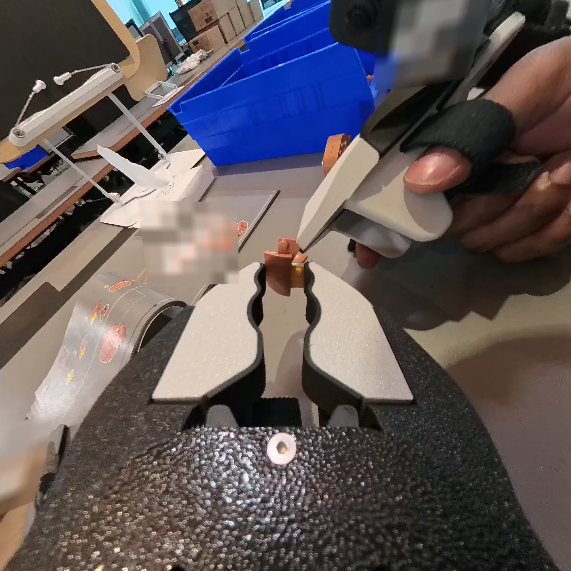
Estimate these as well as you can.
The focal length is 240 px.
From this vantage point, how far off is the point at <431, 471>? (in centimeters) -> 4.6 centimeters.
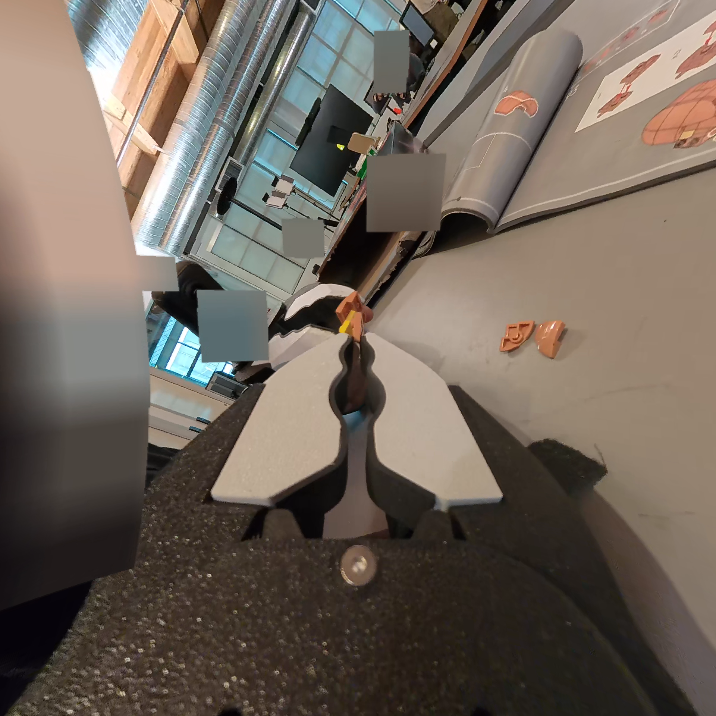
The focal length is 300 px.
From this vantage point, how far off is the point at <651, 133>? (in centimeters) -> 13.8 centimeters.
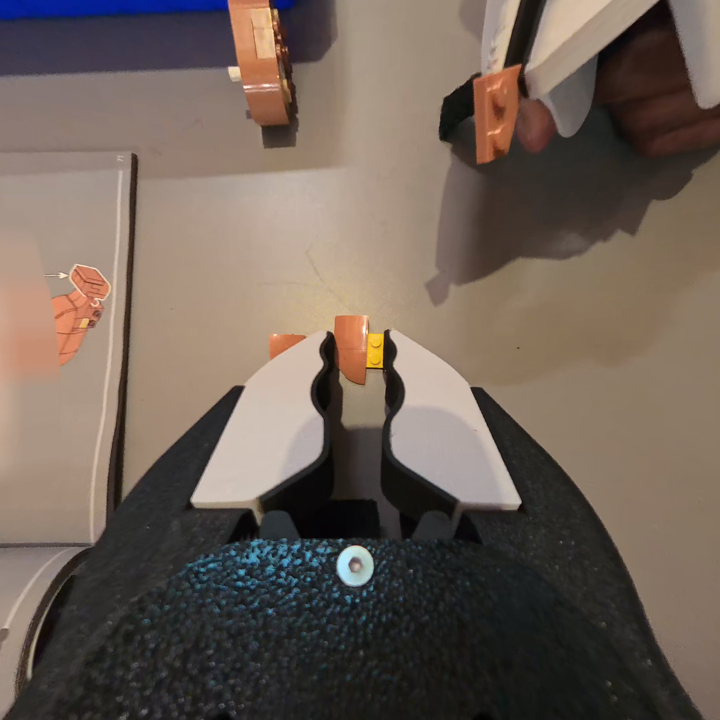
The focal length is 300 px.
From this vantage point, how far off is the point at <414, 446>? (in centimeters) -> 7.4 centimeters.
